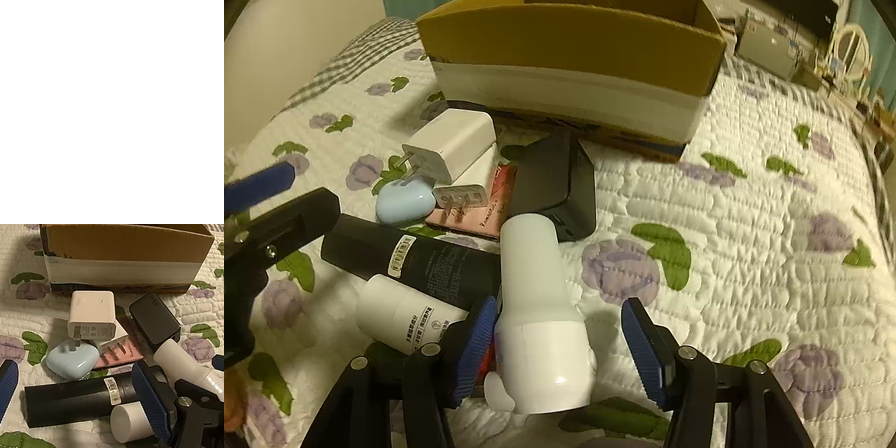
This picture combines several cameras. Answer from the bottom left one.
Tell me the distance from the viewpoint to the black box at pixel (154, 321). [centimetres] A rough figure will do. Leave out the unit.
23
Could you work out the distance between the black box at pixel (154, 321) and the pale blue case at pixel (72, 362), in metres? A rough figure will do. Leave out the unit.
0.11
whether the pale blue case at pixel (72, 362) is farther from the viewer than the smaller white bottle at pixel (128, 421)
Yes.
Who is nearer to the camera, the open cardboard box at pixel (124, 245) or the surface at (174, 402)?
surface at (174, 402)
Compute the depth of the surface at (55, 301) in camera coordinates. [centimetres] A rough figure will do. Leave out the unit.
26
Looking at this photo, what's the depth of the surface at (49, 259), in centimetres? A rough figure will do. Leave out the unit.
20
